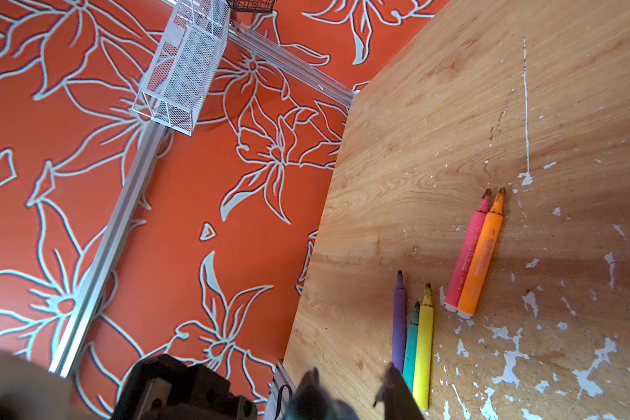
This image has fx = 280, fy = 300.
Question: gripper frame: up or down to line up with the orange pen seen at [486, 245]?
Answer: down

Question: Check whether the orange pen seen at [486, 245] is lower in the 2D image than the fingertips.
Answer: no

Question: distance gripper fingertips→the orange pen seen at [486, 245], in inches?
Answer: 8.7

